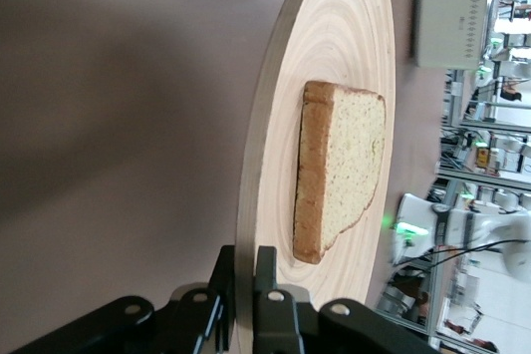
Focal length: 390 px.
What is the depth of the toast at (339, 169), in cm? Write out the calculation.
Real span: about 10.6 cm
Edges: (334, 244), (346, 86)
Span in the image = sqrt((346 - 334)^2 + (244 - 86)^2) = 158 px
Depth = focal length * real span / span in the image = 390 * 10.6 / 158 = 26.2 cm
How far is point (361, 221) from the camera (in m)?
0.333
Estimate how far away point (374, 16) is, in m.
0.287
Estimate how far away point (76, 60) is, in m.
0.257
